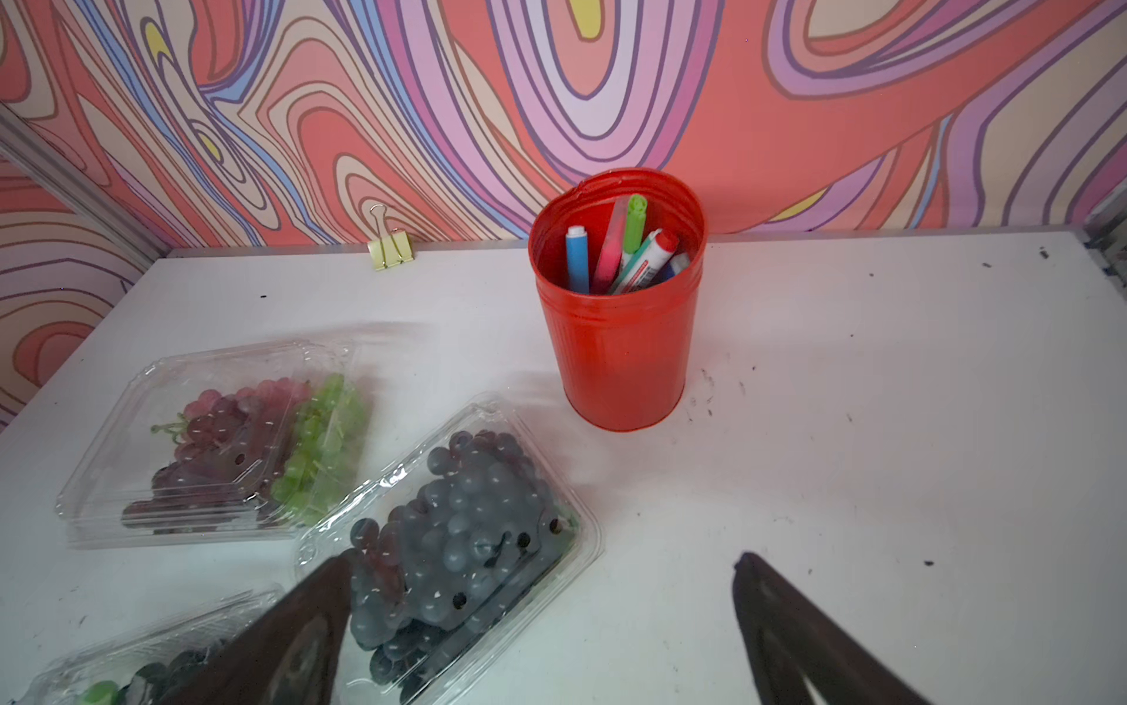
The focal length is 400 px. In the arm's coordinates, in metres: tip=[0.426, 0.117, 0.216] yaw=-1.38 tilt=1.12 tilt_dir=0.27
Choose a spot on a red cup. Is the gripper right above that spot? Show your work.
Red cup: at (620, 339)
Spot straight below the gripper: (601, 637)
Error right in the image: about 0.030 m
Error up in the image: about 0.134 m
Image right, in the arm's axes = (cos(yaw), sin(yaw)) = (cos(-1.38), sin(-1.38)) = (0.190, -0.982)
Image up, in the arm's axes = (-sin(yaw), cos(yaw)) = (0.982, 0.190)
Move = error right * image right + error up * image up = 0.030 * (0.190, -0.982) + 0.134 * (0.982, 0.190) = (0.137, -0.004) m
Goal = tip + move = (0.426, 0.117) + (0.137, -0.004) = (0.563, 0.113) m
Distance to move = sqrt(0.137^2 + (-0.004)^2) = 0.137 m
Lined up (within 0.02 m)? 0.137 >= 0.02, so no
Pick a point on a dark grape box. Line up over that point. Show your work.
Dark grape box: at (467, 534)
Spot straight below the gripper: (601, 637)
Error right in the image: about -0.075 m
Error up in the image: about 0.047 m
Image right, in the arm's axes = (cos(yaw), sin(yaw)) = (cos(-1.38), sin(-1.38)) = (0.190, -0.982)
Image up, in the arm's axes = (-sin(yaw), cos(yaw)) = (0.982, 0.190)
Move = error right * image right + error up * image up = -0.075 * (0.190, -0.982) + 0.047 * (0.982, 0.190) = (0.032, 0.083) m
Goal = tip + move = (0.426, 0.117) + (0.032, 0.083) = (0.458, 0.200) m
Distance to move = sqrt(0.032^2 + 0.083^2) = 0.089 m
Lined up before the move (within 0.02 m)? 0.089 >= 0.02, so no
